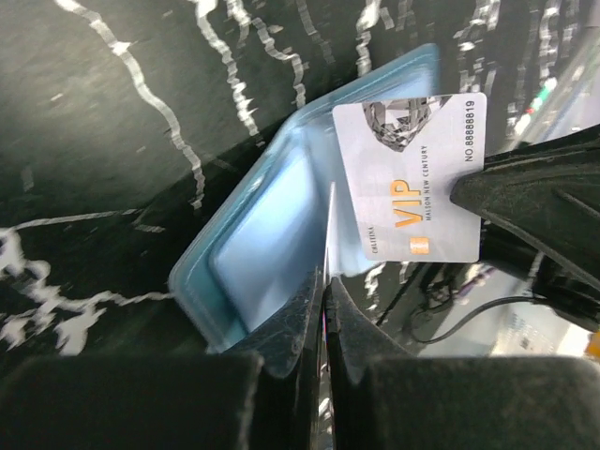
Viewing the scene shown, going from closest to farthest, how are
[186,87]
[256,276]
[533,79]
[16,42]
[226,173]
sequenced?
[16,42] → [186,87] → [226,173] → [256,276] → [533,79]

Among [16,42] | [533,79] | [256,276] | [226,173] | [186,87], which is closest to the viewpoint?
[16,42]

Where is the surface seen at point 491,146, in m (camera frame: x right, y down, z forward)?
(0.164, -0.067, 0.336)

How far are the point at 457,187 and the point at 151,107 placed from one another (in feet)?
0.365

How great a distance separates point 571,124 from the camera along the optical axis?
508mm

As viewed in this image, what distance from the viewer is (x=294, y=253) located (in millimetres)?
183

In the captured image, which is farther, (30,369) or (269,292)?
(269,292)

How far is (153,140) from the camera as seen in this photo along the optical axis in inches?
4.92

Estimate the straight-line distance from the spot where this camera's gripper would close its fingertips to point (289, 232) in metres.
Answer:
0.033

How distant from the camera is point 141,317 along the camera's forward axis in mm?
147

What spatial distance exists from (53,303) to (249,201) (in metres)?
0.071

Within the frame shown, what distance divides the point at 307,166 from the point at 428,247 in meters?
0.068

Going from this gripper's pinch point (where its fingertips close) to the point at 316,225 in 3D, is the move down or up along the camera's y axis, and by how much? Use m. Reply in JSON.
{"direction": "up", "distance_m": 0.019}

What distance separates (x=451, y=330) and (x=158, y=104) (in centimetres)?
44.9

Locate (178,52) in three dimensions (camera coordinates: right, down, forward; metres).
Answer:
(-0.035, -0.050, 0.120)

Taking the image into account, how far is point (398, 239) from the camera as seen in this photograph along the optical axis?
18.5cm

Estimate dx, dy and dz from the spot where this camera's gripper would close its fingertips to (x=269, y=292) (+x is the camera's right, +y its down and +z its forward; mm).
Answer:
(-21, 11, 30)

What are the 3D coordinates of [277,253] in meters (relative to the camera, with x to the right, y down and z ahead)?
(-0.009, 0.012, 0.175)

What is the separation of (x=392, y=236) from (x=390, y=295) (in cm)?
12.8

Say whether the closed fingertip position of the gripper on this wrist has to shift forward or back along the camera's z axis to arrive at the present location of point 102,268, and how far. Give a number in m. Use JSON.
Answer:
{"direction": "back", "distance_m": 0.019}

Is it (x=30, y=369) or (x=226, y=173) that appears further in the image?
(x=226, y=173)

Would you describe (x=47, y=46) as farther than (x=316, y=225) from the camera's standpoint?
No

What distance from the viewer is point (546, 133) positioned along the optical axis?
441mm

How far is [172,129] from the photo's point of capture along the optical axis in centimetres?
12.8

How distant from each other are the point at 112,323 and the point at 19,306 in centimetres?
3.0

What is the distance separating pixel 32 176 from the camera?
10.7 centimetres

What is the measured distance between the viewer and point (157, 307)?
0.151 meters
